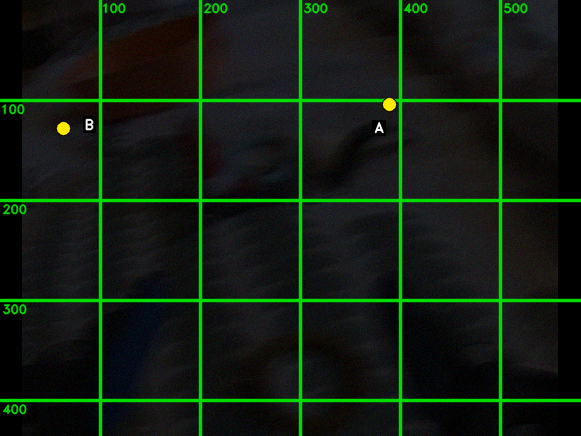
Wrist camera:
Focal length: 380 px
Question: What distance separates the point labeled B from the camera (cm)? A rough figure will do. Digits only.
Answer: 41

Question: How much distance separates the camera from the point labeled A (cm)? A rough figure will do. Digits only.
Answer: 33

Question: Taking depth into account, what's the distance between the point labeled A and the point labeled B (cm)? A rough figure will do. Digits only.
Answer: 39

